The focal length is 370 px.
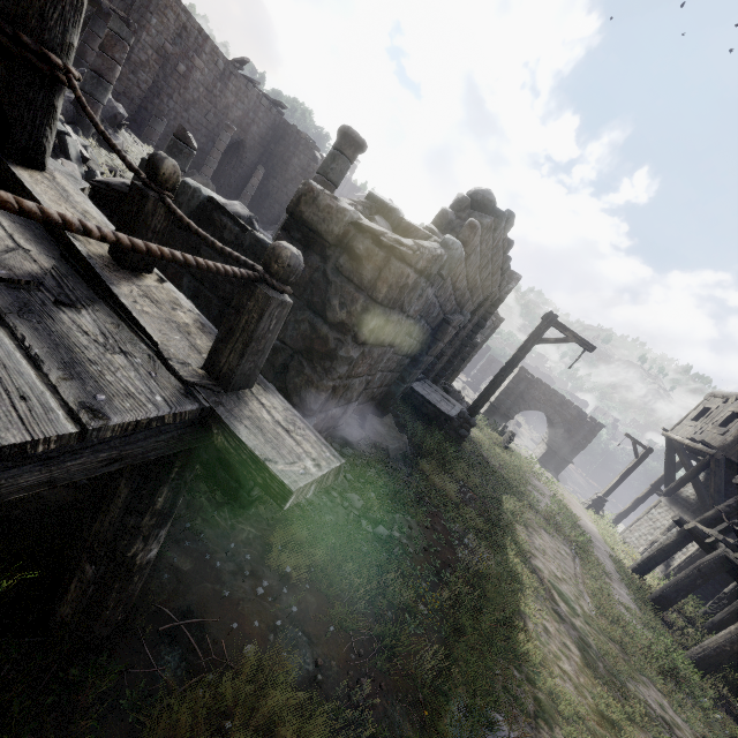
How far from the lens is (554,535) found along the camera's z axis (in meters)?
9.52

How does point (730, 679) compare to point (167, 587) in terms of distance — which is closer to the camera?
point (167, 587)

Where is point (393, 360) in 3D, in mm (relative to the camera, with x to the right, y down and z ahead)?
(482, -168, 7168)

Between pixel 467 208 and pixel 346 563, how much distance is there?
19.2 feet

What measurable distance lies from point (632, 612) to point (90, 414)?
1125cm

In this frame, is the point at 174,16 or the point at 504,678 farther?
the point at 174,16

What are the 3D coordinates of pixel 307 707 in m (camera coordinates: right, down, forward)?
(-0.41, 2.26, 2.46)

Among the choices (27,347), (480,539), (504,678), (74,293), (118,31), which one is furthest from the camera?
(118,31)

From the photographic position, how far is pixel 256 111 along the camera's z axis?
23844 mm

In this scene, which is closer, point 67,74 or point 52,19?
point 52,19

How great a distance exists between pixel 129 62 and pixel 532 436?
206 feet

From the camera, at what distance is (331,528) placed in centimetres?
453

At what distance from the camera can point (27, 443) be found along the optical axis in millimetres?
1120

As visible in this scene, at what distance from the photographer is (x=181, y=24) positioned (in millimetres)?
17438

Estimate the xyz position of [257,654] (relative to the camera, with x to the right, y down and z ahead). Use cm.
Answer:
(-78, 200, 258)

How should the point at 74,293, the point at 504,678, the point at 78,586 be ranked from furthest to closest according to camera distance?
1. the point at 504,678
2. the point at 78,586
3. the point at 74,293

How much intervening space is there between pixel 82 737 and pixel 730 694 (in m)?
12.3

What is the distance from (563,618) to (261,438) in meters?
6.73

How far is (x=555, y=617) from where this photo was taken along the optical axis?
231 inches

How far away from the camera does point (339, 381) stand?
377cm

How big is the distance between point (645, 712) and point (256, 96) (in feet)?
100

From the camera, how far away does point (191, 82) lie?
1977 cm

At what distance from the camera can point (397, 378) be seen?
29.3 ft
